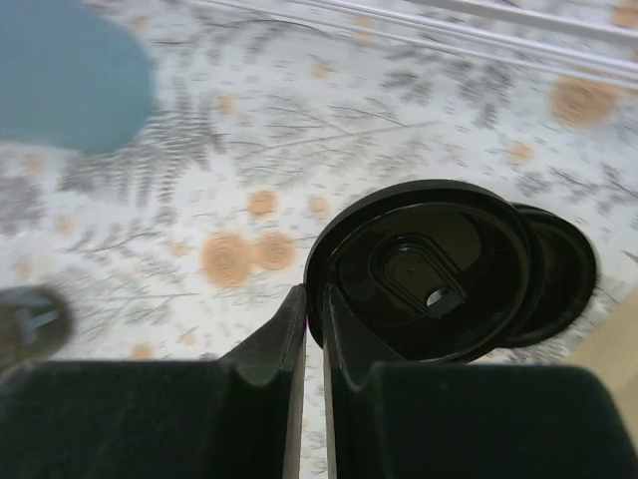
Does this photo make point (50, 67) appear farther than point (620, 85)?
No

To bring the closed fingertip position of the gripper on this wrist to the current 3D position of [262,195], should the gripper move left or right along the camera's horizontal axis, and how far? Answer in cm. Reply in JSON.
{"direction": "left", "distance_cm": 4.3}

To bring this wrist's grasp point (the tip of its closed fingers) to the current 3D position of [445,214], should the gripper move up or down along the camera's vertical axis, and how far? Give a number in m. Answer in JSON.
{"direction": "up", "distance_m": 0.030}

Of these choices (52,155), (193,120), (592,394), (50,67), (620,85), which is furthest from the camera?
(52,155)

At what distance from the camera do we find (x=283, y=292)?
0.311 meters

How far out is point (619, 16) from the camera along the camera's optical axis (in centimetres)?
24.7

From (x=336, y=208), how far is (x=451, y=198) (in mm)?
171

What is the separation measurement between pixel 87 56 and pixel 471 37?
25.0 centimetres

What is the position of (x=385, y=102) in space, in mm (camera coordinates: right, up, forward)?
(47, 101, 279)

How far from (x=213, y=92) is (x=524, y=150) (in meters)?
0.231

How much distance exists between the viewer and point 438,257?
0.488 feet

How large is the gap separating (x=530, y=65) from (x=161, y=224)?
0.975 ft

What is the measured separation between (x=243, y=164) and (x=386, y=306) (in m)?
0.186

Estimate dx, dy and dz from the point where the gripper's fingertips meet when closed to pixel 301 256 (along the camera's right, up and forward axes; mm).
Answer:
(-12, 9, 156)

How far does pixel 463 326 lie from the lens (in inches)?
6.51

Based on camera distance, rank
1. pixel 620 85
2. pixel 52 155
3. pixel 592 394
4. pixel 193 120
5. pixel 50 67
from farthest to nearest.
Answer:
pixel 52 155, pixel 193 120, pixel 620 85, pixel 50 67, pixel 592 394

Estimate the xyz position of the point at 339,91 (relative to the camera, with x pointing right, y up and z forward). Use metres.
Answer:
(0.015, 0.111, 0.284)

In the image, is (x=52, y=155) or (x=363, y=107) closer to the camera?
(x=363, y=107)

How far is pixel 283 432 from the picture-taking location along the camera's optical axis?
0.076 meters

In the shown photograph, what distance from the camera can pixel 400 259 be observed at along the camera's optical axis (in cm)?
15.1

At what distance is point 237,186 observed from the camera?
30.7 cm

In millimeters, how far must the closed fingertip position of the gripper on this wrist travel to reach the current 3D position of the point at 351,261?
18

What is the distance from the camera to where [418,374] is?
1.33 inches

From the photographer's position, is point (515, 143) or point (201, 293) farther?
point (201, 293)

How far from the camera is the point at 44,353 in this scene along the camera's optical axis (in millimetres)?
317

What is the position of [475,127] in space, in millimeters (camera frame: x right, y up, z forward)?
(108, 81, 271)

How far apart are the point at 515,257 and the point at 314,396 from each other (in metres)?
0.227
